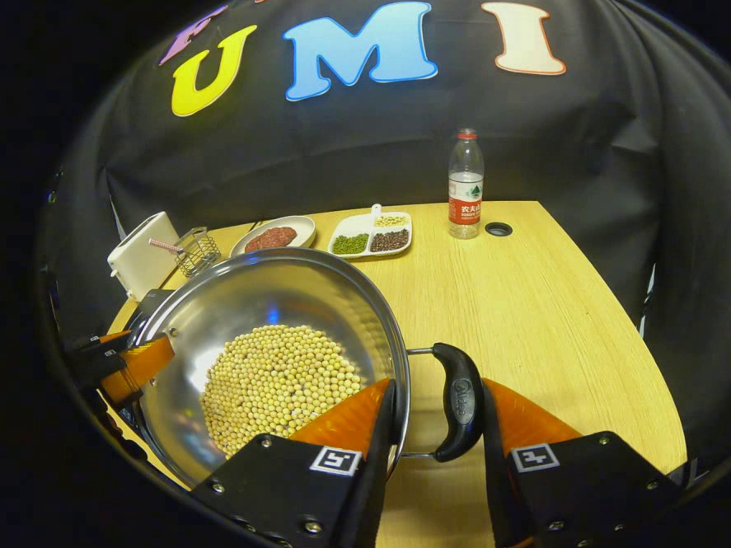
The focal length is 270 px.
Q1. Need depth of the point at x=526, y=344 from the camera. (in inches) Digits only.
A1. 10.0

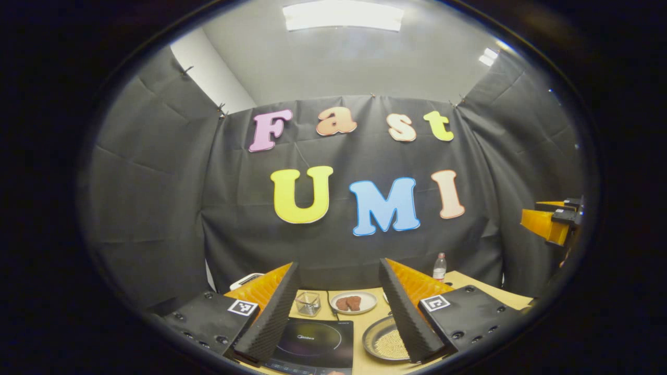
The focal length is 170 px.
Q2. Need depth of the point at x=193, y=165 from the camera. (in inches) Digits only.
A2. 29.8

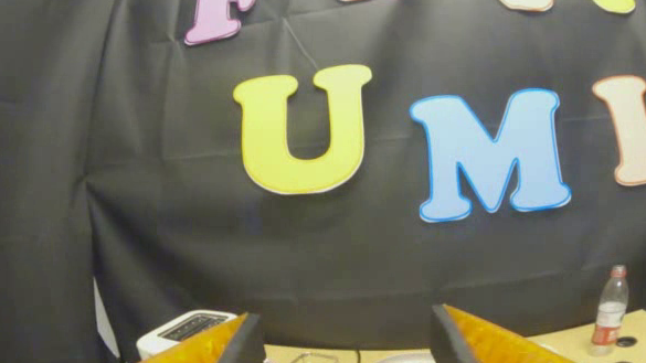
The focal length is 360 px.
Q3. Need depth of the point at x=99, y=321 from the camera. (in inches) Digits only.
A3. 34.3

